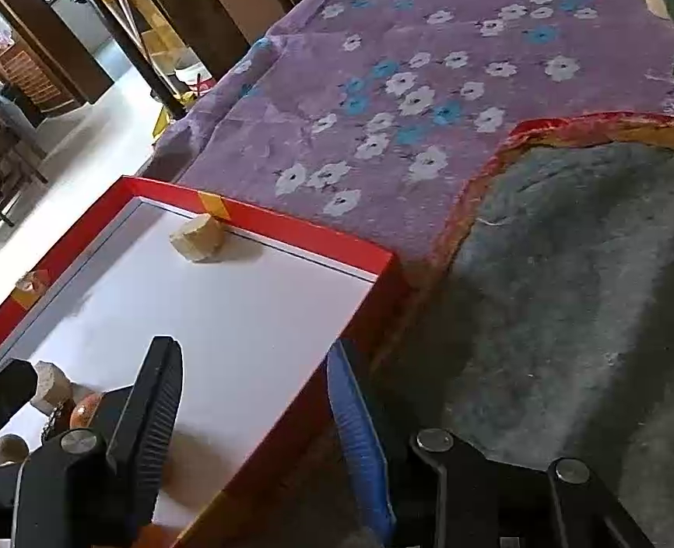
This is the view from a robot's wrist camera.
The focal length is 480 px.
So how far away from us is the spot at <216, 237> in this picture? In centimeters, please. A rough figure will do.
28 cm, roughly.
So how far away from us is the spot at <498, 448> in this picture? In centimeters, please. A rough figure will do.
15 cm, roughly.
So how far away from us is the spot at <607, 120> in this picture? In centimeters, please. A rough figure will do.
20 cm, roughly.
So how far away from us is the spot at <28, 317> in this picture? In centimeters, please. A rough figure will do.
31 cm, roughly.
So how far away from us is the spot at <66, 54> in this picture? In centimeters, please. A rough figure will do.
303 cm, roughly.
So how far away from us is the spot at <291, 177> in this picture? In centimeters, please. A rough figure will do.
30 cm, roughly.
